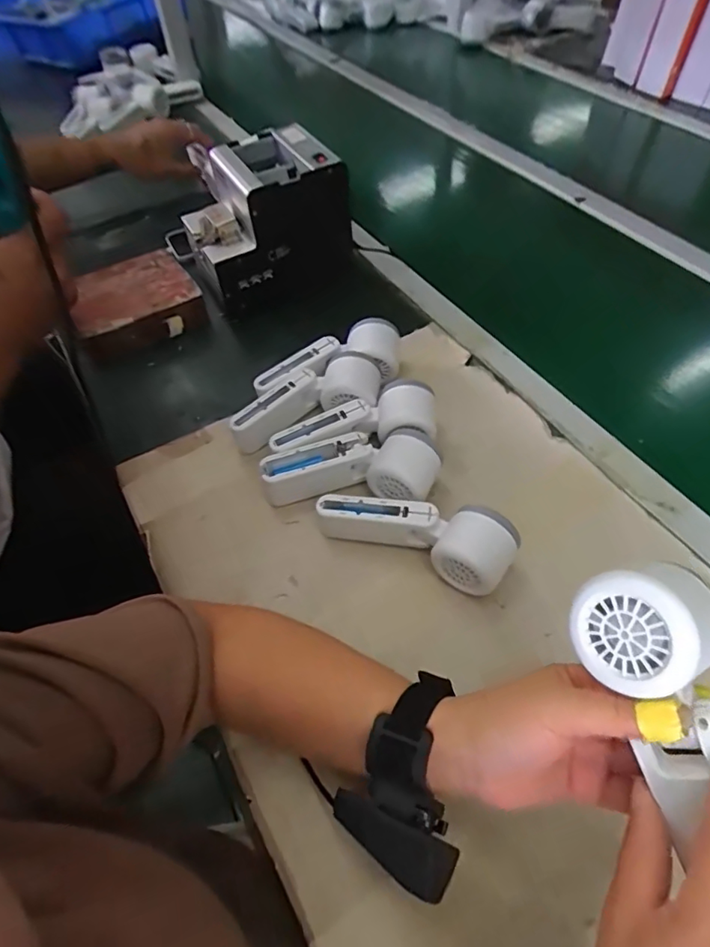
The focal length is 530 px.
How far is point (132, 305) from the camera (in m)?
0.624
